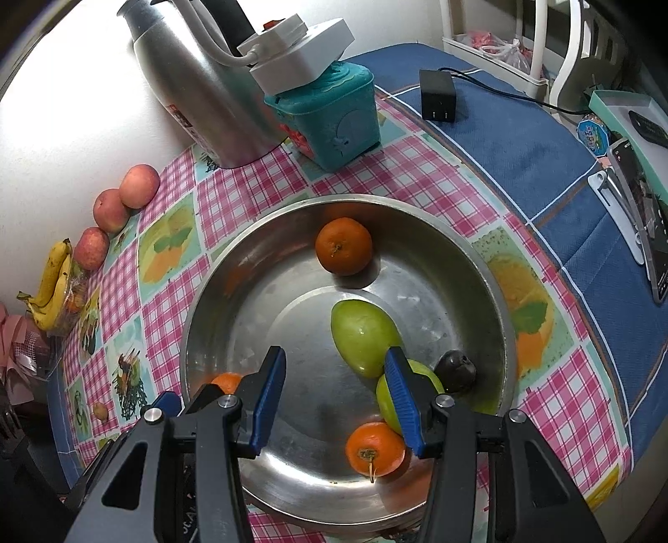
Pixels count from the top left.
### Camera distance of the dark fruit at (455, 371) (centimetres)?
13.5 cm

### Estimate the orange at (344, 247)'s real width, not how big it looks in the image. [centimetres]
3.9 cm

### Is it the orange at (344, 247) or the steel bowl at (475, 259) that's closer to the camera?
The steel bowl

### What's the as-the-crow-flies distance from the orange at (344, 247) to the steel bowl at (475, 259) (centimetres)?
8.4 cm

